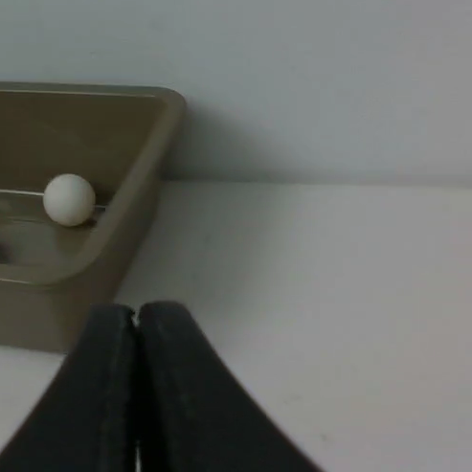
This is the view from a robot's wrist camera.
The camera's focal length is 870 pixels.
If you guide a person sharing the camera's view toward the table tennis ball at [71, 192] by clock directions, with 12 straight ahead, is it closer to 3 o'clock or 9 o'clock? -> 9 o'clock
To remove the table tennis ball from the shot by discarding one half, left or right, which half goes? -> left
